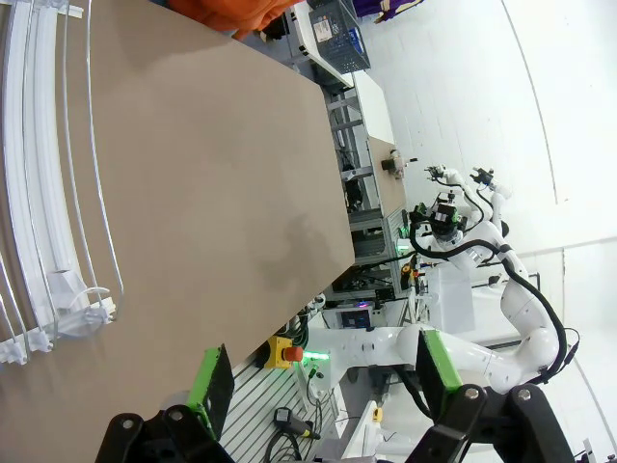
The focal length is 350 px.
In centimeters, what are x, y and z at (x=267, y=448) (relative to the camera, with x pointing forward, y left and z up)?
(78.2, 12.2, -50.1)

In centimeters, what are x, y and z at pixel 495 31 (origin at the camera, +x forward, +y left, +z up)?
(336.7, -225.6, 274.8)

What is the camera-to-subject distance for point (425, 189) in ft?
13.066

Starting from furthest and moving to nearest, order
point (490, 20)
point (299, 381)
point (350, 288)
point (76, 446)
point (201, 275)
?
1. point (490, 20)
2. point (350, 288)
3. point (299, 381)
4. point (201, 275)
5. point (76, 446)

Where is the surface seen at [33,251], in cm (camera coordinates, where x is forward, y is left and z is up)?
(25.2, 26.6, -0.1)

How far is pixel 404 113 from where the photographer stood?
3949mm

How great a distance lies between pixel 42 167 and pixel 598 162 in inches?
182.21

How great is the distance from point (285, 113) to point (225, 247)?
1.416 ft

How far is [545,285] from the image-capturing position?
135.88 inches

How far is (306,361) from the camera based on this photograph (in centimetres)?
96.8

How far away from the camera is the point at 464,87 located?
11.912ft

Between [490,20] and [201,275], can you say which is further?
[490,20]

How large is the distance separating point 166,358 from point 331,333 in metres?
0.657

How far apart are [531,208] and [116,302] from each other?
4.175 m

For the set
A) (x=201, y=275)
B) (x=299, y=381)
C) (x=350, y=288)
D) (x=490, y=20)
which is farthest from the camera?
(x=490, y=20)

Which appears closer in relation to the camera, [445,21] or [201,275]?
[201,275]

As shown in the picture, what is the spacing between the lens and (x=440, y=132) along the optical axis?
3814 millimetres

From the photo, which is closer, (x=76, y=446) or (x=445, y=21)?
(x=76, y=446)

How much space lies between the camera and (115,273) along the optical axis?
349 mm

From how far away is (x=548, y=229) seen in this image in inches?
133.77

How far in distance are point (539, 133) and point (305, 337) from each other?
390.1 cm

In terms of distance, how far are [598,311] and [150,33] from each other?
4.674 m

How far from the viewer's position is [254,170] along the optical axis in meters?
0.654
